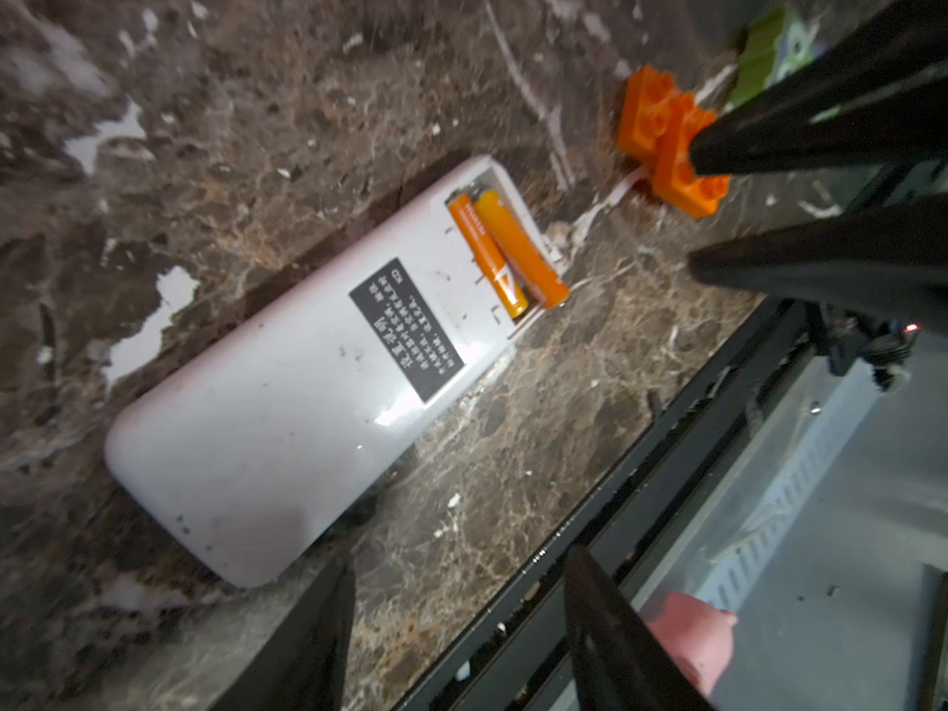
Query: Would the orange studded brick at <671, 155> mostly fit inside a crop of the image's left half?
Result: no
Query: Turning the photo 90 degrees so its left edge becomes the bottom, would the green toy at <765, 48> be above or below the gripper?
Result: above
